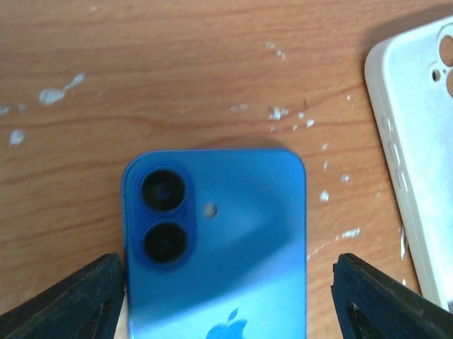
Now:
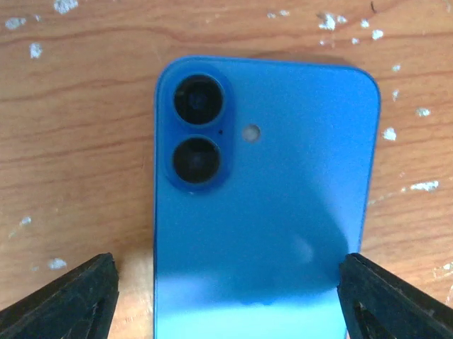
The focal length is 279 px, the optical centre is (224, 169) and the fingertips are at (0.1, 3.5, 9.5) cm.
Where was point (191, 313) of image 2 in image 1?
out of view
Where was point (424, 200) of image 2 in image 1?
[352, 244]
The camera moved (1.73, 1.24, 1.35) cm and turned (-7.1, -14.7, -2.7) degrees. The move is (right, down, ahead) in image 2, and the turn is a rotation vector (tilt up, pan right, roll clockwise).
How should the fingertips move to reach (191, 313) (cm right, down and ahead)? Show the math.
Same point in image 1: out of view, so can't triangulate
Depth: about 9.6 cm
Right of the camera = (x - centre x) * depth / focal length = (191 - 224) * 9.6 / 279 = -1.1 cm
Down from the camera = (y - centre y) * depth / focal length = (313 - 169) * 9.6 / 279 = 5.0 cm
Offset = (right, down, depth) - fingertips = (-1.1, 5.0, 9.6) - (0.1, 3.5, 9.5) = (-1.2, 1.5, 0.1) cm
Would closing now pinch that exact spot? maybe
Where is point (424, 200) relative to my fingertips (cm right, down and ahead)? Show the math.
Same point in image 1: (352, 244)
Lens distortion: small
With the camera's turn undone = (352, 244) rotated by (7.1, 14.7, 2.7) degrees = (443, 226)
Disparity in y = 226 - 200 = 26 px
Pixels from centre = 226 - 169 = 57 px
Depth = (focal length * move down - pixels from centre * move ahead) / disparity = (279 * 1.24 - 57 * 1.35) / 26 = (345.96 - 76.95) / 26 = 269.01 / 26 = 10.3 cm
Right of the camera = (x - centre x) * depth / focal length = (424 - 224) * 10.3 / 279 = 7.4 cm
Down from the camera = (y - centre y) * depth / focal length = (200 - 169) * 10.3 / 279 = 1.1 cm
Offset = (right, down, depth) - fingertips = (7.4, 1.1, 10.3) - (0.1, 3.5, 9.5) = (7.3, -2.4, 0.8) cm
Would closing now pinch that exact spot? no
